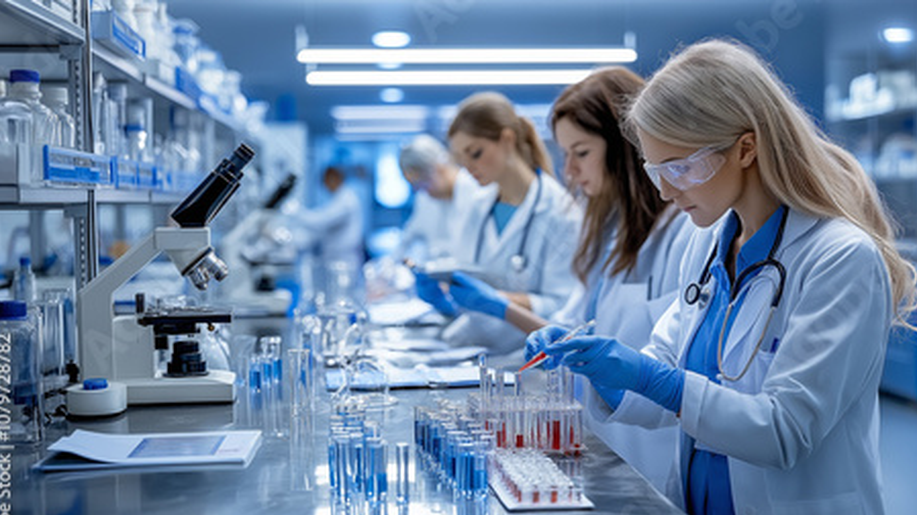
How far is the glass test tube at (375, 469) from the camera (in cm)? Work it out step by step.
Opposite edges: (375, 437), (377, 500)
Real span ≈ 9.5 cm
Span in pixels = √((377 − 375)² + (500 − 437)²) = 63 px
Focal length ≈ 960 px
Distance = focal length × real span / span in pixels = 960 × 9.5 / 63 = 144.8 cm
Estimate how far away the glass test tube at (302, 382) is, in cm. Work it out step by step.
Opposite edges: (299, 348), (302, 415)
Real span ≈ 14.1 cm
Span in pixels = √((302 − 299)² + (415 − 348)²) = 67 px
Distance = focal length × real span / span in pixels = 960 × 14.1 / 67 = 202.0 cm
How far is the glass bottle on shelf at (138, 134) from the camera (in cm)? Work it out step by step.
Opposite edges: (138, 101), (139, 161)
Real span ≈ 18.2 cm
Span in pixels = √((139 − 138)² + (161 − 101)²) = 60 px
Distance = focal length × real span / span in pixels = 960 × 18.2 / 60 = 291.2 cm
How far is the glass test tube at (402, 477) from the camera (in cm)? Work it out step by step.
Opposite edges: (402, 442), (402, 504)
Real span ≈ 9.5 cm
Span in pixels = 504 − 442 = 62 px
Distance = focal length × real span / span in pixels = 960 × 9.5 / 62 = 147.1 cm
